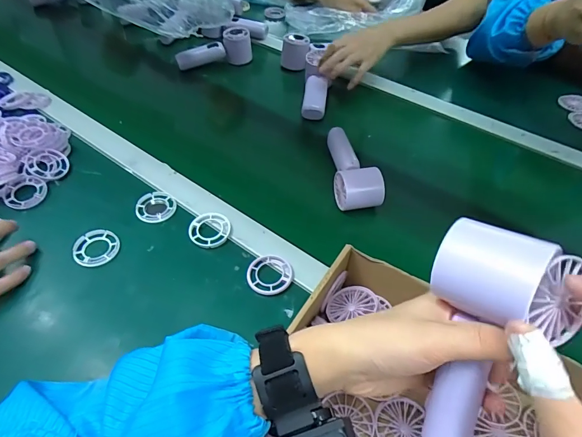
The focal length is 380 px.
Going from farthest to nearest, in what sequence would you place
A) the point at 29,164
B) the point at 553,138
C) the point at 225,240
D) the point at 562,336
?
1. the point at 553,138
2. the point at 29,164
3. the point at 225,240
4. the point at 562,336

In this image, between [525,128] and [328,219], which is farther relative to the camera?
[525,128]

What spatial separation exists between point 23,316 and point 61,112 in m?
0.415

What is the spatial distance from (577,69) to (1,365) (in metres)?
1.031

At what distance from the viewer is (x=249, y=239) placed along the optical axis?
489 millimetres

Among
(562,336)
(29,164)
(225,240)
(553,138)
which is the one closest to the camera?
(562,336)

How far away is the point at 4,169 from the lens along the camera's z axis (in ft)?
1.745

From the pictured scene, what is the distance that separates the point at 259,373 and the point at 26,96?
742 mm

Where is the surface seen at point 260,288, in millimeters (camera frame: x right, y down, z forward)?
(-36, 82, 440)

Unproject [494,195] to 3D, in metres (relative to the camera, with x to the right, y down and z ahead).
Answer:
(0.467, -0.052, 0.864)

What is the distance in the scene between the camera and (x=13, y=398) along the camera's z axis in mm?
251

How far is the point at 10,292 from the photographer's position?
0.427m

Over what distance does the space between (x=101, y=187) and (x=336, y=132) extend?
14.28 inches

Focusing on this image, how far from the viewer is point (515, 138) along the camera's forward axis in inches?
25.70

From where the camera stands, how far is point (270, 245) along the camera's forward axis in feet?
1.585

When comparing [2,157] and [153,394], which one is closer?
[153,394]

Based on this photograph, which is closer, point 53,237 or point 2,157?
point 53,237

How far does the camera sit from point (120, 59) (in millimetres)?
1664

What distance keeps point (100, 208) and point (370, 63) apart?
526 millimetres

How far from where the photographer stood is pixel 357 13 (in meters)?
0.858

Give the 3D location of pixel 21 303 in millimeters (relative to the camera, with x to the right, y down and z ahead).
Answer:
(-305, 97, 427)

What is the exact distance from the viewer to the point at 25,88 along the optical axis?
0.727 m

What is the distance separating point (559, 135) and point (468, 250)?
1.976ft
